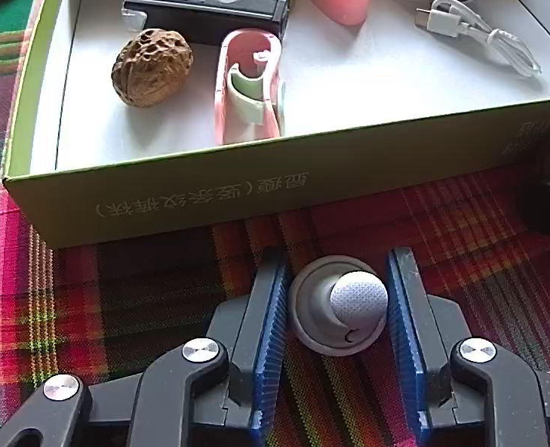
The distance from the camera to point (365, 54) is 18.1 centimeters.
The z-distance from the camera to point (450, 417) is 7.0 centimeters.
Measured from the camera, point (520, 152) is 14.5 centimeters away.
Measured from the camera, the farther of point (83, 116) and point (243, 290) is point (83, 116).
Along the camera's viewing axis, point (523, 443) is 5.7 centimeters out.
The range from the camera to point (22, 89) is 11.8 centimeters.
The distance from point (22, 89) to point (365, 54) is 13.3 centimeters.
